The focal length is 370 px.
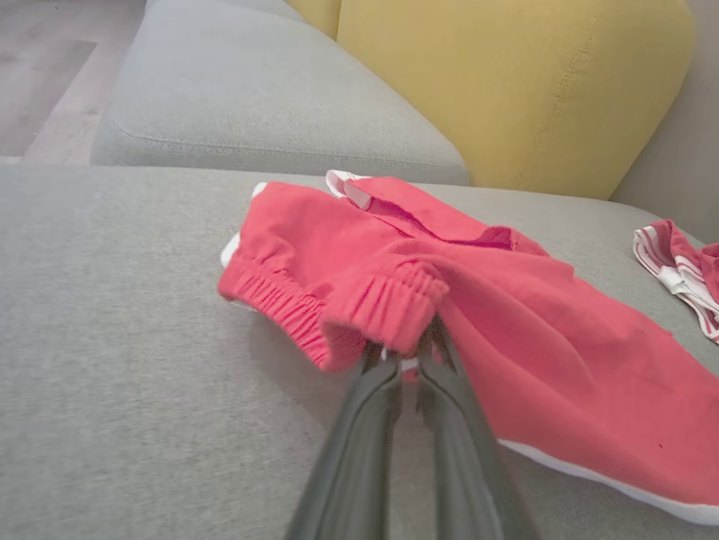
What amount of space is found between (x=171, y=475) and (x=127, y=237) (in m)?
0.160

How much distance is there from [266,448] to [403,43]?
1.024 metres

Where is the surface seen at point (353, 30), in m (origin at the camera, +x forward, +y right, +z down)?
(1.242, -0.019, -0.791)

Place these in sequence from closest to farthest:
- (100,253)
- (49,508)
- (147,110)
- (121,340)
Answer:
(49,508) < (121,340) < (100,253) < (147,110)

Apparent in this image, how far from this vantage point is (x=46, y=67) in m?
1.482

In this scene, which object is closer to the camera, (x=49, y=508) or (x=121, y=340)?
(x=49, y=508)

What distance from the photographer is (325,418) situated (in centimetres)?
17.1

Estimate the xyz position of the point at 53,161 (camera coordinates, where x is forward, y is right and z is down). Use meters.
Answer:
(0.991, -0.757, -0.268)

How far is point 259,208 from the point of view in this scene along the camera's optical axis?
0.210 metres

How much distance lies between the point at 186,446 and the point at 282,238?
105mm

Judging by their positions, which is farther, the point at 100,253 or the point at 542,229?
the point at 542,229

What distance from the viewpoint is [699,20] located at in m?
0.584

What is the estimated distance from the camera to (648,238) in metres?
0.356

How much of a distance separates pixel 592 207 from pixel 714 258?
197 mm

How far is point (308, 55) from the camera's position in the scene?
83.8cm

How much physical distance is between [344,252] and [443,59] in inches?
29.39

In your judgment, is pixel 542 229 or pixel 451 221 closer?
pixel 451 221

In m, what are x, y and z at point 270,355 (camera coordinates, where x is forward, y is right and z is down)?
(0.193, -0.045, 0.044)

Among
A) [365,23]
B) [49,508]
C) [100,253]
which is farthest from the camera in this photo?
[365,23]

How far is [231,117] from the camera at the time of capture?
1.689 ft

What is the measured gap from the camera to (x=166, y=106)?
502mm

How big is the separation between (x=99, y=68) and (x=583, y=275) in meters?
1.932

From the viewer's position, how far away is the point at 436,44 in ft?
2.640
